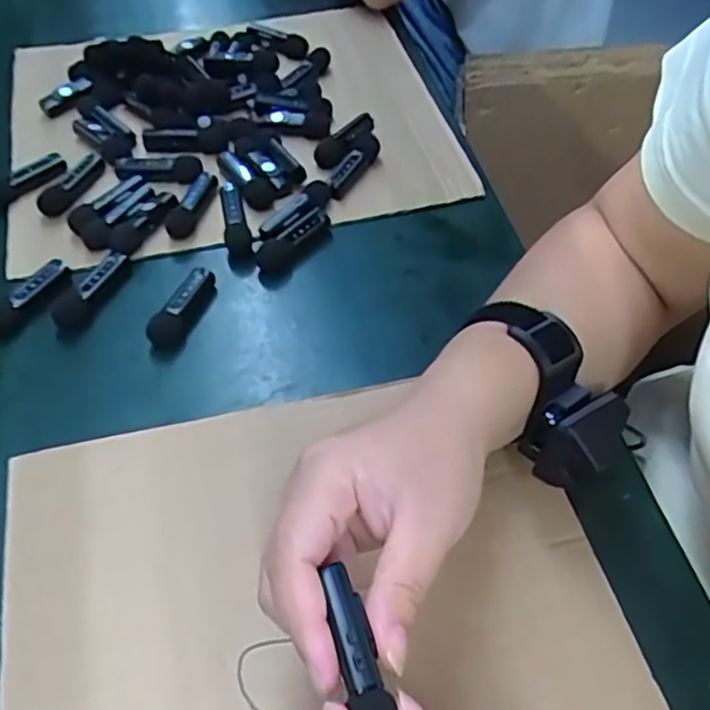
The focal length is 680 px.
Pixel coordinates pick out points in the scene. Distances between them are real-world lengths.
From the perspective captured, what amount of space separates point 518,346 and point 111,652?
24.8 cm

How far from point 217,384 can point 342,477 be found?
18.6 centimetres

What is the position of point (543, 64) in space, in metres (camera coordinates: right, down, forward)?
(0.202, -0.311, 0.726)

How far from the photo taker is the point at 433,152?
20.96 inches

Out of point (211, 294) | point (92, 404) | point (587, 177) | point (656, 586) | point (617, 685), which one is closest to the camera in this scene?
point (617, 685)

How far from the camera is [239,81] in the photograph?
0.572 m

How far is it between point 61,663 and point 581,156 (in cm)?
69.4

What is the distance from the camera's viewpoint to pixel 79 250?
1.562 feet

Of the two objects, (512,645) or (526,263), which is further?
(526,263)

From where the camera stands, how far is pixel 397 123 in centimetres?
54.6

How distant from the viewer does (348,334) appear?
0.446 meters

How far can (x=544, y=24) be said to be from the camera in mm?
802

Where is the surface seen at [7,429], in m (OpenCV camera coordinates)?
(-0.204, 0.044, 0.396)

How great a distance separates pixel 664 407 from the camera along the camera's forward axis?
446 mm

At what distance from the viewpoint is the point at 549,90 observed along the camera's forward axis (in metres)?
0.722

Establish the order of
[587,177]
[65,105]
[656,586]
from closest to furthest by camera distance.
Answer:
[656,586]
[65,105]
[587,177]

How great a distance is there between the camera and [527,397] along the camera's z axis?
12.91 inches

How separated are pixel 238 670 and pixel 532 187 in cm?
61.9

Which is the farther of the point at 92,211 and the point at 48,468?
the point at 92,211

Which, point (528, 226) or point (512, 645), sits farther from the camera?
point (528, 226)

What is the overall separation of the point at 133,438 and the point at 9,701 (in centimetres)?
13.9

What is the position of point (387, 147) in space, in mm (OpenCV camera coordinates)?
(26, -164, 534)
